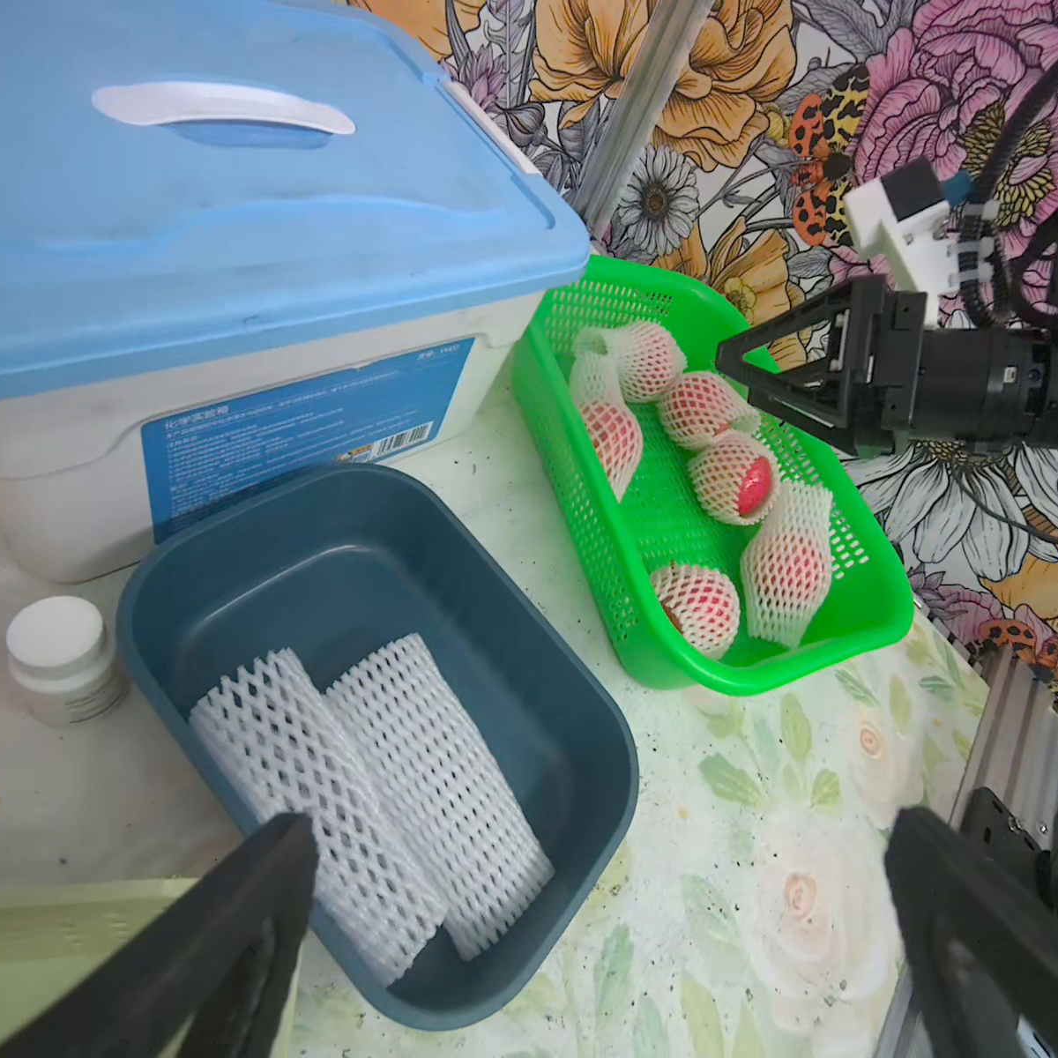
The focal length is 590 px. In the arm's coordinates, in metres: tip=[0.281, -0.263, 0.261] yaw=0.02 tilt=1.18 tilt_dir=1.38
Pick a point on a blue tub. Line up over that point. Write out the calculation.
Blue tub: at (588, 732)
Going straight down, the gripper lands at: (383, 946)
Offset right in the picture ≈ 0.094 m
Offset up in the picture ≈ 0.098 m
Picture right, in the arm's axes = (cos(yaw), sin(yaw)) = (cos(0.02), sin(0.02)) = (1.000, 0.020)
Picture up, in the arm's axes = (-sin(yaw), cos(yaw)) = (-0.020, 1.000)
Move = offset right × picture right + offset up × picture up = 0.094 × (1.000, 0.020) + 0.098 × (-0.020, 1.000) = (0.092, 0.100) m
Target = tip + move = (0.281, -0.263) + (0.092, 0.100) = (0.373, -0.163) m
Distance to move = √(0.092² + 0.100²) = 0.136 m
Lined up before moving (within 0.02 m)? 0.136 ≥ 0.02, so no
